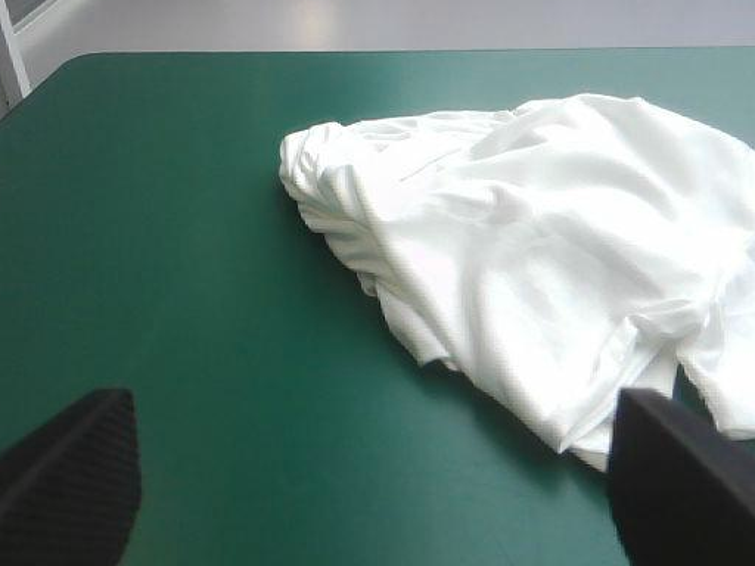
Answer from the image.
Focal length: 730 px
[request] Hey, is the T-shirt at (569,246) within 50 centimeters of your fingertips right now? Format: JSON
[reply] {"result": true}
